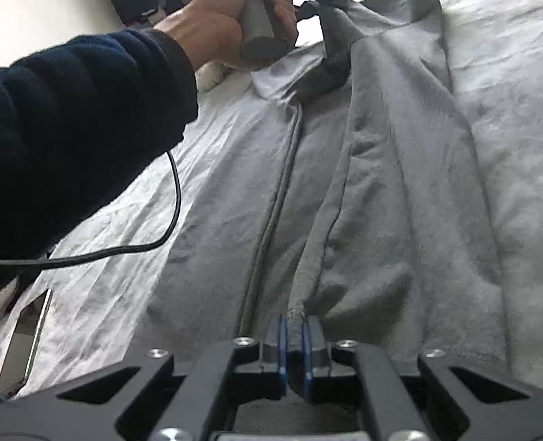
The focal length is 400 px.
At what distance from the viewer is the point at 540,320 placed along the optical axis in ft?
0.47

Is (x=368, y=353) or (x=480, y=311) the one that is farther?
(x=480, y=311)

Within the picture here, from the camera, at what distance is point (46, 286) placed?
0.50 m

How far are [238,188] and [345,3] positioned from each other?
27.3 cm

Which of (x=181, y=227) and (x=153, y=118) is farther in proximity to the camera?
(x=181, y=227)

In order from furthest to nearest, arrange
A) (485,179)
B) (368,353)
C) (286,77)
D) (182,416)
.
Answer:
(286,77) > (485,179) > (368,353) > (182,416)

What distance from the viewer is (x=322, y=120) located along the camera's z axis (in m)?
0.39

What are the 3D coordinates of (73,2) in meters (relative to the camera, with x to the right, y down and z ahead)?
(-1.260, -1.366, 2.051)

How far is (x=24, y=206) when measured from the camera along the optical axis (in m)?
0.21

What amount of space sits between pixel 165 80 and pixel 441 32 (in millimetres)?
303

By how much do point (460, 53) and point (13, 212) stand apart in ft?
1.32

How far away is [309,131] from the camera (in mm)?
386

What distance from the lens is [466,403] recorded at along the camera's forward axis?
6.0 cm

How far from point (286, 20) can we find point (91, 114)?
0.656 ft

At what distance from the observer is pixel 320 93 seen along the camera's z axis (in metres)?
0.43

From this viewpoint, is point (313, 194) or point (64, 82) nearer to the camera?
point (64, 82)

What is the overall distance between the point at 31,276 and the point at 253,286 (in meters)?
0.47

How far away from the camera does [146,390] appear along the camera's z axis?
0.07 meters

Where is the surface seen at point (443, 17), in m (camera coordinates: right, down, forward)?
(0.216, -0.262, 0.435)

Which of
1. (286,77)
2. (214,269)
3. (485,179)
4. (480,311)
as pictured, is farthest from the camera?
(286,77)

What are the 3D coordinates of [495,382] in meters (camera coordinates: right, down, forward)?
(0.045, 0.033, 0.068)

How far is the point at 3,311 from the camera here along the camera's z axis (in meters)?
0.53

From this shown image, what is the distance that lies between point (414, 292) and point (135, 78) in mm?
214
